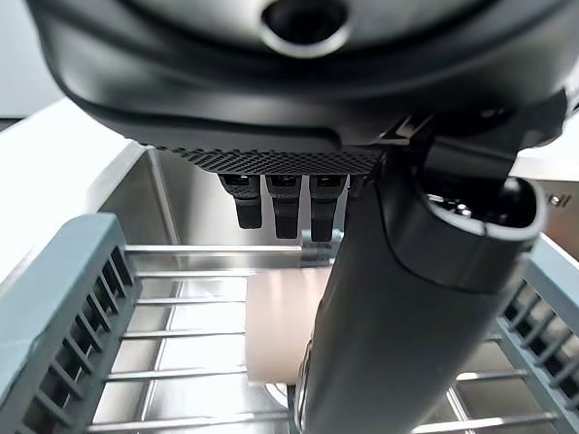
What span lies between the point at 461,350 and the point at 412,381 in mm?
15

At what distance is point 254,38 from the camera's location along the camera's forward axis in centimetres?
4.5

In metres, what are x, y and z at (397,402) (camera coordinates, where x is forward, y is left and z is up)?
(0.076, -0.029, -0.050)

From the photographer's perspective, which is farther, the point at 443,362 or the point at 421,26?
the point at 443,362

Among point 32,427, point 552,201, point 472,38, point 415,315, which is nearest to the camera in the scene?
point 472,38

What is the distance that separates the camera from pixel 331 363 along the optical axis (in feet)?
0.277

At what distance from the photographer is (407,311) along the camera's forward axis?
6.1 centimetres

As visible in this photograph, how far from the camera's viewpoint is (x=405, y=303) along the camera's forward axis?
6.1 centimetres

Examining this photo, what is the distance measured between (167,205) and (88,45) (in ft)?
1.152

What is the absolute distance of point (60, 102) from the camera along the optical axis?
42.8cm

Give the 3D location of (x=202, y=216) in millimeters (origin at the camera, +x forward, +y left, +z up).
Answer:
(419, 121, 0)

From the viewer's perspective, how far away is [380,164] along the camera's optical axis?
0.228 feet

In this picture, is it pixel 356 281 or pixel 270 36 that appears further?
pixel 356 281

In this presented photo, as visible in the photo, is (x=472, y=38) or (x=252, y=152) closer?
(x=472, y=38)

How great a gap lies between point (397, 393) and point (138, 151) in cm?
33.0

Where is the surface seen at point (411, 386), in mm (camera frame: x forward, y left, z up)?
(72, -31, -44)

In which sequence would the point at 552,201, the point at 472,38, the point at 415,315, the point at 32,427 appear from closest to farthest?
the point at 472,38, the point at 415,315, the point at 32,427, the point at 552,201

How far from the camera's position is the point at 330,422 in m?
0.095

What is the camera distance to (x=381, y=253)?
62 millimetres

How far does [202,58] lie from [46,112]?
0.474 metres

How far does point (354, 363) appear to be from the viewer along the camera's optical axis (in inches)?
3.02

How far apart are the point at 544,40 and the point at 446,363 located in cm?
6.6

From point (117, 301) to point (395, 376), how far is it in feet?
0.658
